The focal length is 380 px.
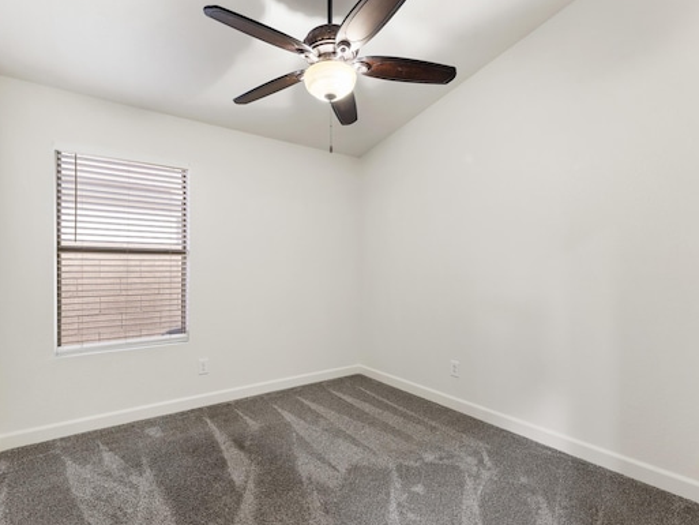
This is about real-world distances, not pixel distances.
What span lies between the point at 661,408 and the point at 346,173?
316 cm

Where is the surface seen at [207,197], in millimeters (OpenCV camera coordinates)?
(-1211, -556, 3144)

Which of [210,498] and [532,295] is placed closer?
[210,498]

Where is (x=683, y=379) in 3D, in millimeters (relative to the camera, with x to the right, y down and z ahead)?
(1761, 621, 2090)

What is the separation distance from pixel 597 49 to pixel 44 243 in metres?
3.77

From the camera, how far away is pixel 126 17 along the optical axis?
2027mm

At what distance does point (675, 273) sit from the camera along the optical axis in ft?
6.95

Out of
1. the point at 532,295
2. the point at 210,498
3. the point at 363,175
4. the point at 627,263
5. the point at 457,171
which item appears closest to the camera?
the point at 210,498

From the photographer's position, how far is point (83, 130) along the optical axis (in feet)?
8.49

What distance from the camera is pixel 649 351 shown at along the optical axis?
2203 mm

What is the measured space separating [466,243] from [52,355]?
10.4 ft

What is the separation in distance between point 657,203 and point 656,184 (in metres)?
0.11

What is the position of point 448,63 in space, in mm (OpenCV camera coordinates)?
(737, -1490, 2878)

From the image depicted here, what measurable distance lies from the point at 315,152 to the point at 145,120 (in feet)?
5.25

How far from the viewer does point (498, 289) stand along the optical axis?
9.57 feet

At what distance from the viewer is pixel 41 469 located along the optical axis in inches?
82.2

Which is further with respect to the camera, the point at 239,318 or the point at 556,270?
the point at 239,318

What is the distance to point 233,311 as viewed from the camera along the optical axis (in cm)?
329

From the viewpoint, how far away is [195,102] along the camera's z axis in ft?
9.33

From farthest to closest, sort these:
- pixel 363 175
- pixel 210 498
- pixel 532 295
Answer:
1. pixel 363 175
2. pixel 532 295
3. pixel 210 498

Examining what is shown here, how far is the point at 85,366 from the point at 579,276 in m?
3.42

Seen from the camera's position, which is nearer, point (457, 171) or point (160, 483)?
point (160, 483)

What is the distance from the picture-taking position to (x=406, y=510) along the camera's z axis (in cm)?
186
